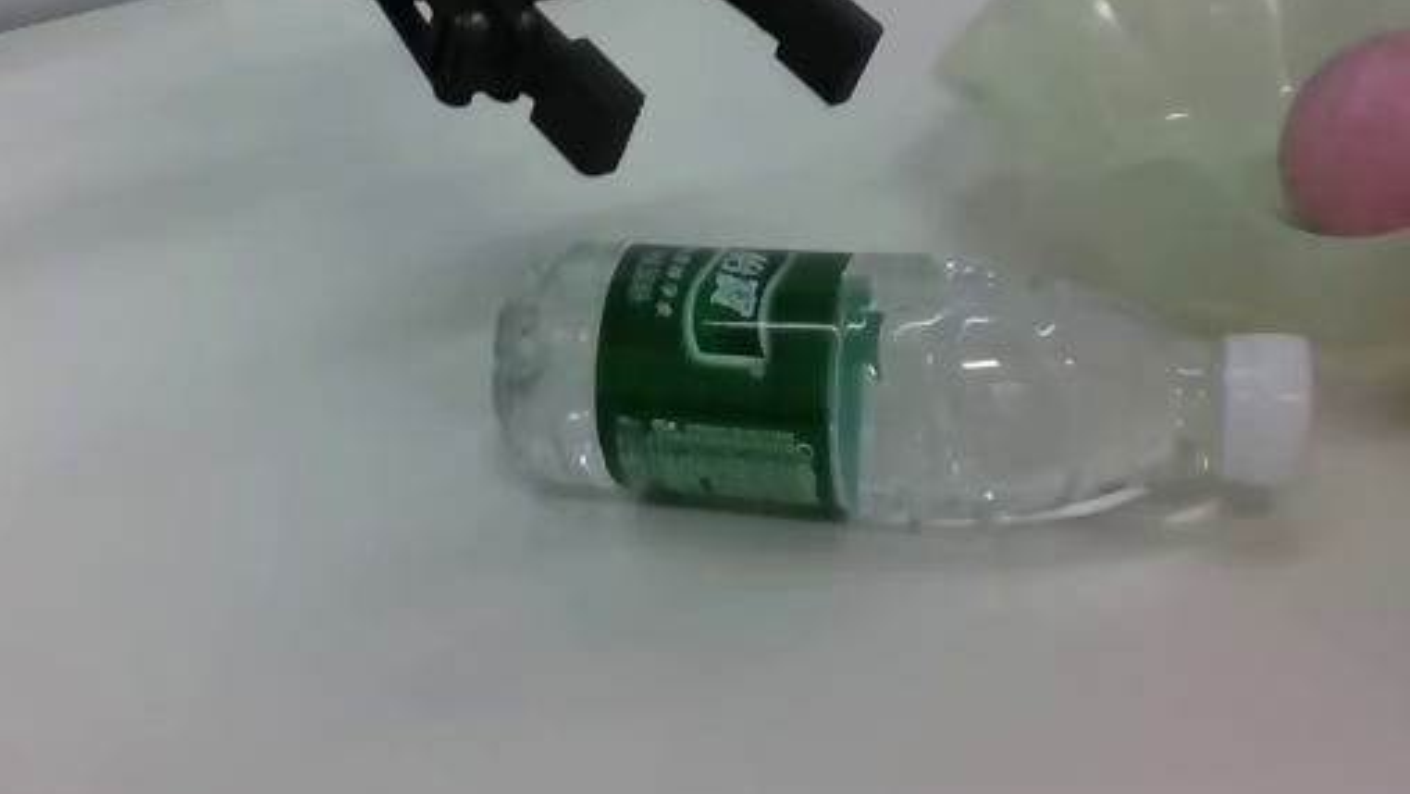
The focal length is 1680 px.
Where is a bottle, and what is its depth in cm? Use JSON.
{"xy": [906, 390], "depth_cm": 36.4}
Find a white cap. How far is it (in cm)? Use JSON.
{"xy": [1264, 431], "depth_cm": 35.1}
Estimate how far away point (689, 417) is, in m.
0.376
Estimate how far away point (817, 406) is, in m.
0.365
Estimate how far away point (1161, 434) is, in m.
0.356
